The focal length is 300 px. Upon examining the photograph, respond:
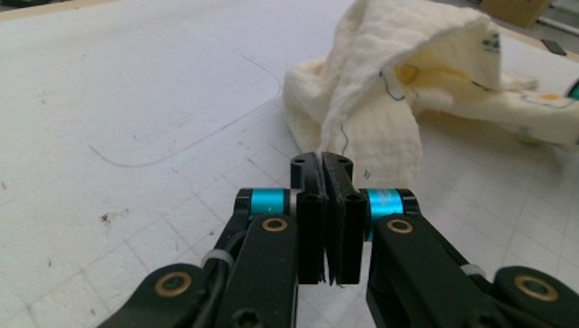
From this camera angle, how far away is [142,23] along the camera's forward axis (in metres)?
0.287

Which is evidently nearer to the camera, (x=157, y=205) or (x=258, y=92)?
(x=157, y=205)

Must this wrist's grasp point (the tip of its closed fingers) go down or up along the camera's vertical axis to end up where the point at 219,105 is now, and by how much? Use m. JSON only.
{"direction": "up", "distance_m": 0.050}

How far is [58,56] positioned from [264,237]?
0.869 ft

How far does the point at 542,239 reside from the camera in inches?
6.73

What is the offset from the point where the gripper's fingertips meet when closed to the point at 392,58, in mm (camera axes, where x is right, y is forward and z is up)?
(37, 20, 55)

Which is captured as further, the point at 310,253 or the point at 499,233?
the point at 499,233

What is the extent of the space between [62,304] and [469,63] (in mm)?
257

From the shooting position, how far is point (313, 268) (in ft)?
0.261

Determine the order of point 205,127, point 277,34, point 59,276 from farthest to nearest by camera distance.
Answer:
point 277,34
point 205,127
point 59,276

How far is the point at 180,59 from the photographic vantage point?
9.94 inches

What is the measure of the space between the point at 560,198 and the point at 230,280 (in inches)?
9.38

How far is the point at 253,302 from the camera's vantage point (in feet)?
0.161

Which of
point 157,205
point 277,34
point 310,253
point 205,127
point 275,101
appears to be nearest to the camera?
point 310,253

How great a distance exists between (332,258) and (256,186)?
3.72 inches

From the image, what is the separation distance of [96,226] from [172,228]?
3.6 centimetres

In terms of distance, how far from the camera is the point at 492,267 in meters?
0.154

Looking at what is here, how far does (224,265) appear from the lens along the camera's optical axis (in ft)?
0.207

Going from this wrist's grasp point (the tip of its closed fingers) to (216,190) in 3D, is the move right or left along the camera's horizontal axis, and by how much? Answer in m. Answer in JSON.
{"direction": "left", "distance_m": 0.050}

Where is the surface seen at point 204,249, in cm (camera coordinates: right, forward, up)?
(-4.1, 14.2, -4.1)

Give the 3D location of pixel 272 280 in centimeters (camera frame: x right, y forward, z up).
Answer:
(-0.3, 5.4, -2.1)

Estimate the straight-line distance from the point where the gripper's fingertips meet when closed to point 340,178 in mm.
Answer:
26

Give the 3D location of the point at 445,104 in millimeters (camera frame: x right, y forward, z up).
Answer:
(113, 214, 43)

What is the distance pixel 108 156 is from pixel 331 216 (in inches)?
5.86

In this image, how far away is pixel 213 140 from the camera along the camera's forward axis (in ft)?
0.631

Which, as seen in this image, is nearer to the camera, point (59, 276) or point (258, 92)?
point (59, 276)

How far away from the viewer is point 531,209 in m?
0.186
